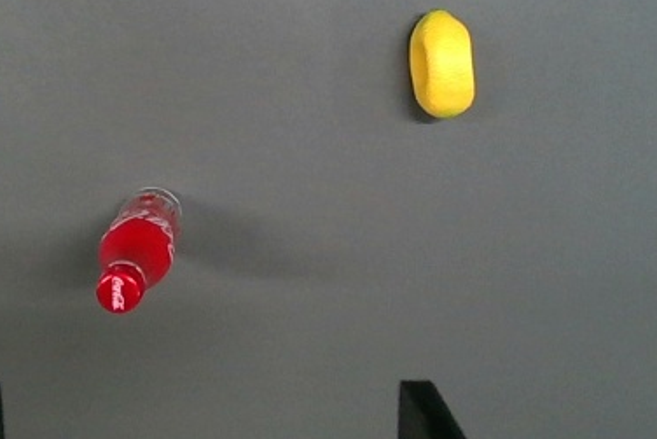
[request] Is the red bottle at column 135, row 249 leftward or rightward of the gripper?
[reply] left
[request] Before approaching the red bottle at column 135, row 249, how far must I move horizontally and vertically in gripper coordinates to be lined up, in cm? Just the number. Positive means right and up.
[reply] (-5.9, -4.2)
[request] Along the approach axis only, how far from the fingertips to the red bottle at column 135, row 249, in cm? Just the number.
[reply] 29.3
